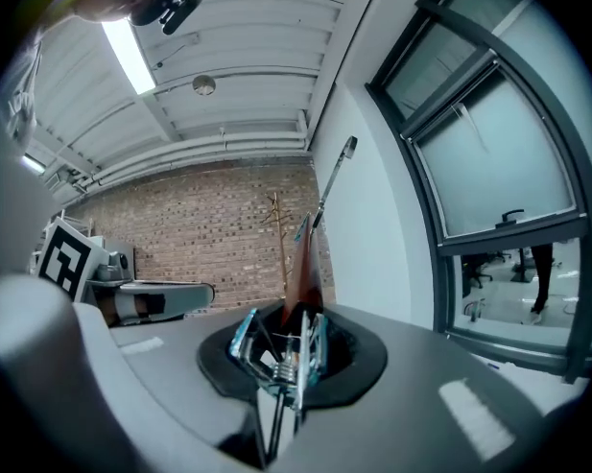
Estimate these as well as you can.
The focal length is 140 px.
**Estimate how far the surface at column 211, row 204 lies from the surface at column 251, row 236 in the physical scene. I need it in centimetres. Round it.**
Roughly 64 centimetres in a straight line.

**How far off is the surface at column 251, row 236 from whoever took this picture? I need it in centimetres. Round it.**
It's roughly 162 centimetres from the lens.

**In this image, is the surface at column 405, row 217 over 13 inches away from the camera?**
Yes

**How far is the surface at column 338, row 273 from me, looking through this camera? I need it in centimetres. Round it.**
It's 156 centimetres away.

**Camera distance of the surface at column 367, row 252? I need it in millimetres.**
Roughly 1018 millimetres.

